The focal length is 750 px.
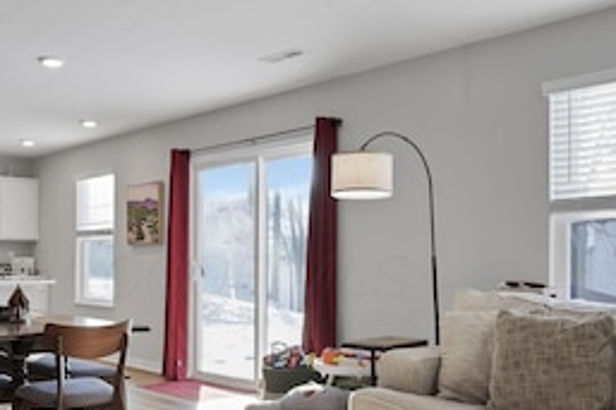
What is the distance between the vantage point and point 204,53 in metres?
4.95

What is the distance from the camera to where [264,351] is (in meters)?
6.21

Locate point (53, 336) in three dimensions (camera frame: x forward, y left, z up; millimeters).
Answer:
(3328, 1167, -606)

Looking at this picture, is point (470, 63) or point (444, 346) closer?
point (444, 346)

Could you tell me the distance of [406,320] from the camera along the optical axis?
16.3 ft

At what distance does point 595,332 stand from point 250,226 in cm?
370

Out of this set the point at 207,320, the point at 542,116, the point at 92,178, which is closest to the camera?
the point at 542,116

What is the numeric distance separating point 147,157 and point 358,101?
282 cm

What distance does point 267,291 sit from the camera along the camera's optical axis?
20.5 feet

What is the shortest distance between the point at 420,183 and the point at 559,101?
1.00m

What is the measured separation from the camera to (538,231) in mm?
4401

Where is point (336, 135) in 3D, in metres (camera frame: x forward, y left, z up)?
(5.56, -0.19, 0.49)

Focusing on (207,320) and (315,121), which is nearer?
(315,121)

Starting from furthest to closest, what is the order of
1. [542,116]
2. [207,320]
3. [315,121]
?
[207,320]
[315,121]
[542,116]

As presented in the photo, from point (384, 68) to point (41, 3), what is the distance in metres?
2.33

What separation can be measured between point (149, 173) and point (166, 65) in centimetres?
235

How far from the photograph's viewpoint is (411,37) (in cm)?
467

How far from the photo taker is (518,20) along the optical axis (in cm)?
440

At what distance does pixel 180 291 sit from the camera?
6797 mm

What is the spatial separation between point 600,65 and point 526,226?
3.08 feet

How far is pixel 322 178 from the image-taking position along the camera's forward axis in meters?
5.54

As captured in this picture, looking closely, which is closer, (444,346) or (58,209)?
(444,346)

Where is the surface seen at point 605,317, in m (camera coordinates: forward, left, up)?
(3.24, -1.24, -0.49)
